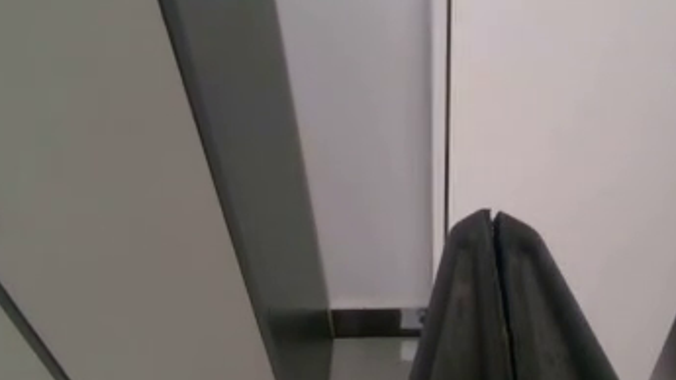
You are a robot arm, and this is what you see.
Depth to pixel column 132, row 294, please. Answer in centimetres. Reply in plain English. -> The distance from the camera to pixel column 132, row 294 is 64.3 centimetres.
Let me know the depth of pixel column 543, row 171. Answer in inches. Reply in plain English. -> The range from the camera to pixel column 543, row 171 is 19.6 inches.
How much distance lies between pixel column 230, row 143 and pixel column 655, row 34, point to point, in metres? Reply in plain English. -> Pixel column 230, row 143 and pixel column 655, row 34 sit about 0.339 metres from each other.
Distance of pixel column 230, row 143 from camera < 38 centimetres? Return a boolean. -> false
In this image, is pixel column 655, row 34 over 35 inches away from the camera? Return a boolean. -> false
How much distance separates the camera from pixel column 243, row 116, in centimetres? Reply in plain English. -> The z-distance from the camera to pixel column 243, row 116 is 59.6 centimetres.
